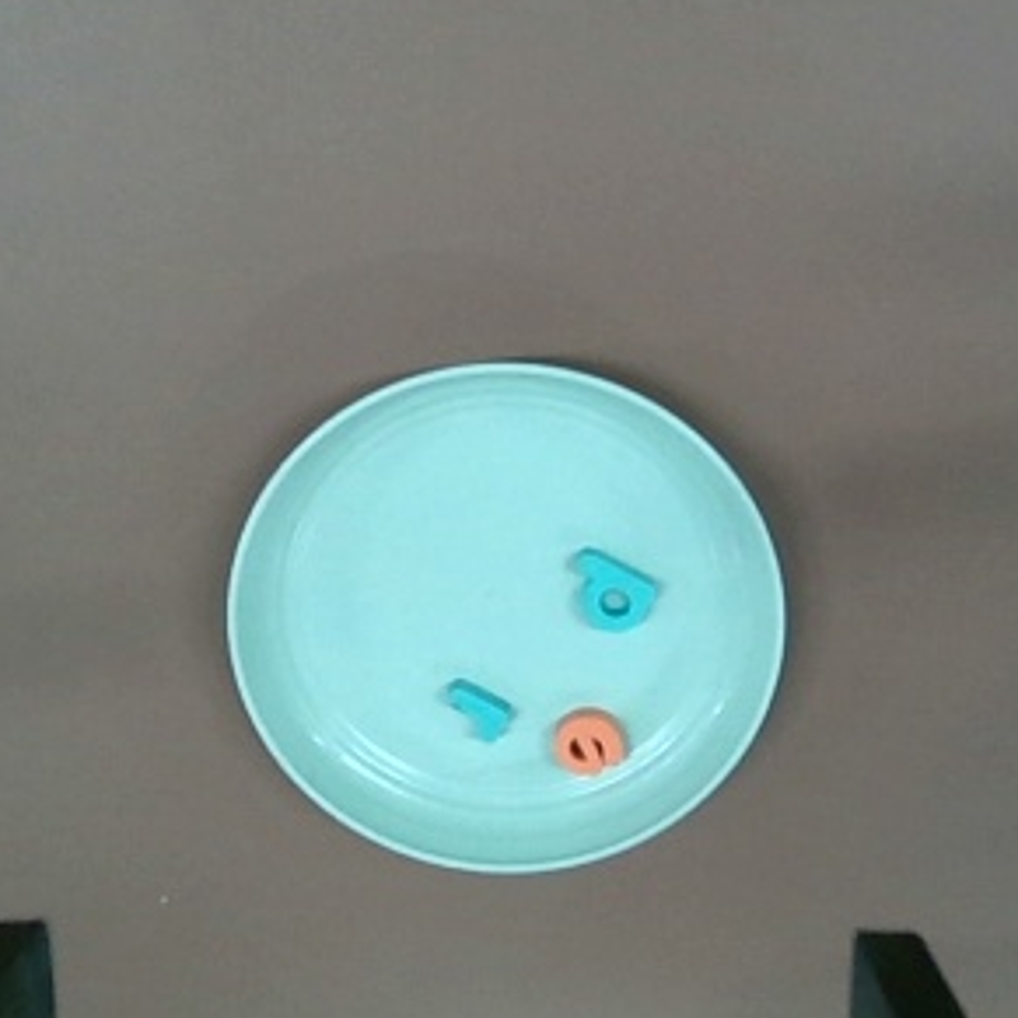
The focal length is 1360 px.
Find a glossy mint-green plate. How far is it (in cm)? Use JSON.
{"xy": [411, 547], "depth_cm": 49.5}
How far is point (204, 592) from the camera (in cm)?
50.5
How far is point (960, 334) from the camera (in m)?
0.47
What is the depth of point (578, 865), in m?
0.54
